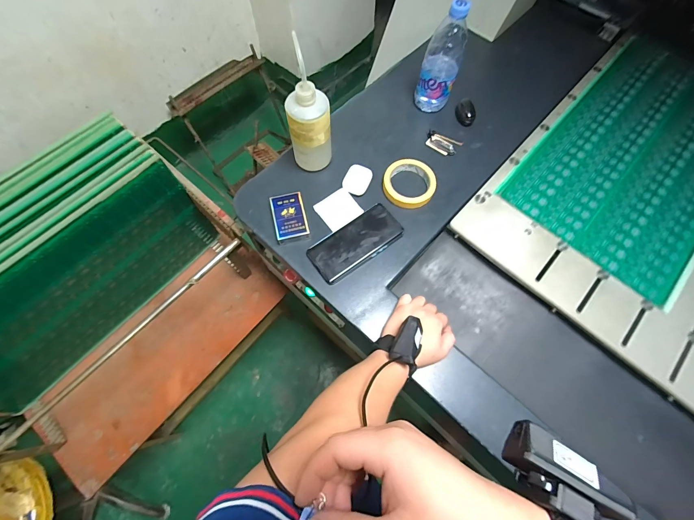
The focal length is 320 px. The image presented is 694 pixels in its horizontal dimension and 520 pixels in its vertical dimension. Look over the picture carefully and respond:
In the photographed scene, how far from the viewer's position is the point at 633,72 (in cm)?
74.4

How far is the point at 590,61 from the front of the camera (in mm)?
769

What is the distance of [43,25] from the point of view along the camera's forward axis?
98.6 centimetres

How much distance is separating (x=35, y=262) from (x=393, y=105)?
749 millimetres

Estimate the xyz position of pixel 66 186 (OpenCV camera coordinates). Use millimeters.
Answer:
(-539, -141, 617)

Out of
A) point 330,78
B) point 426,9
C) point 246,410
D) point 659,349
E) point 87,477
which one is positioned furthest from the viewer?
point 330,78

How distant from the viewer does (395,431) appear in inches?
8.02

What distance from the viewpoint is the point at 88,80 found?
1.130 metres

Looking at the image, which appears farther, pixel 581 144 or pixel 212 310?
pixel 212 310

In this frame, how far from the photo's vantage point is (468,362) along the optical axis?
1.652ft

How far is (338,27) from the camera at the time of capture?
1.465m

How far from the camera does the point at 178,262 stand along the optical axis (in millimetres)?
850

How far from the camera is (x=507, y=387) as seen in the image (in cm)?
52.4

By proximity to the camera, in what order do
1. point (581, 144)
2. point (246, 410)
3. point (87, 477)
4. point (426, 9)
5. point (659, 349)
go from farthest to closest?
point (246, 410), point (426, 9), point (87, 477), point (581, 144), point (659, 349)

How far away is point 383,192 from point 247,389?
3.400ft

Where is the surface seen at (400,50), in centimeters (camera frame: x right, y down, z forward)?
(15.5, -61.5, 94.3)

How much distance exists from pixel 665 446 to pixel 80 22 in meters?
1.763

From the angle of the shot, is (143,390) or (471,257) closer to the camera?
(471,257)

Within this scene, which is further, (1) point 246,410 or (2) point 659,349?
(1) point 246,410

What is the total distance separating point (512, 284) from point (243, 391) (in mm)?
1116

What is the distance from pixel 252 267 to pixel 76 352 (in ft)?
1.496

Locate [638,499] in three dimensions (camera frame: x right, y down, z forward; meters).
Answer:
(0.432, 0.355, 0.477)

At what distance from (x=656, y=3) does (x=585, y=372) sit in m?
0.975
